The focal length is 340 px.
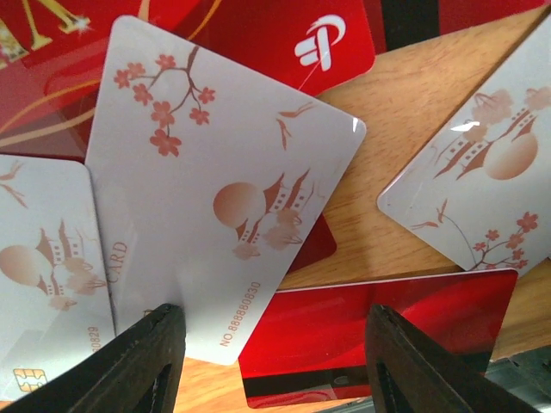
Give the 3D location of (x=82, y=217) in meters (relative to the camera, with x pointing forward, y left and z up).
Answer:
(0.078, 0.044, -0.003)

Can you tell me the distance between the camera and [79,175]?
0.073 metres

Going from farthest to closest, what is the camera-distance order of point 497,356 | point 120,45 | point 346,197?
1. point 497,356
2. point 346,197
3. point 120,45

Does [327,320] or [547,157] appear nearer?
[547,157]

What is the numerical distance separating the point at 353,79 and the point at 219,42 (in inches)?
1.10

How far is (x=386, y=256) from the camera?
3.67 inches

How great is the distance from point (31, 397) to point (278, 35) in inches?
2.95

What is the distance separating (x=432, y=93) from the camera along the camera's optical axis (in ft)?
0.239

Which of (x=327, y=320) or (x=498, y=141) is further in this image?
(x=327, y=320)

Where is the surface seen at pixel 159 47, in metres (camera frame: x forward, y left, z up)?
(0.064, 0.021, 0.030)

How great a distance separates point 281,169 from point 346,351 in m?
0.068

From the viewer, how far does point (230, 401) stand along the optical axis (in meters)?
0.118

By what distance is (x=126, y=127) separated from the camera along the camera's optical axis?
0.070 meters

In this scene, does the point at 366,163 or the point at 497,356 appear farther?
the point at 497,356

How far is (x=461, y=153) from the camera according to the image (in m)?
0.080

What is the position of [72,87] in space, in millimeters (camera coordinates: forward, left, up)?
(66, 39, 23)

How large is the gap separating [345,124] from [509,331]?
96 millimetres

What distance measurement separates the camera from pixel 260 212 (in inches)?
3.22

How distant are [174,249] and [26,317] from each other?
4.7 centimetres

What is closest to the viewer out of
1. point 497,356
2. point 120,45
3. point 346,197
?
point 120,45

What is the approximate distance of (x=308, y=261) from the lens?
0.091 m

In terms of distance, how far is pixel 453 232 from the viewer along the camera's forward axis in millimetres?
90

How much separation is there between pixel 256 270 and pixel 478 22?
0.244 ft

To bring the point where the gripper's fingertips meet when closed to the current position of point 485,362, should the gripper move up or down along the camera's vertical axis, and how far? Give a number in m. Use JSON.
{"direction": "down", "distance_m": 0.022}

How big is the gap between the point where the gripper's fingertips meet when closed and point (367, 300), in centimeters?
2.8

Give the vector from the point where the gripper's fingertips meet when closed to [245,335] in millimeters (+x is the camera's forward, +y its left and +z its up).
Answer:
(6, 9, -6)

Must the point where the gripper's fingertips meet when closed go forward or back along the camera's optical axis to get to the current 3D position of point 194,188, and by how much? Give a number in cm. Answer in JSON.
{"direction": "back", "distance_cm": 1.8}
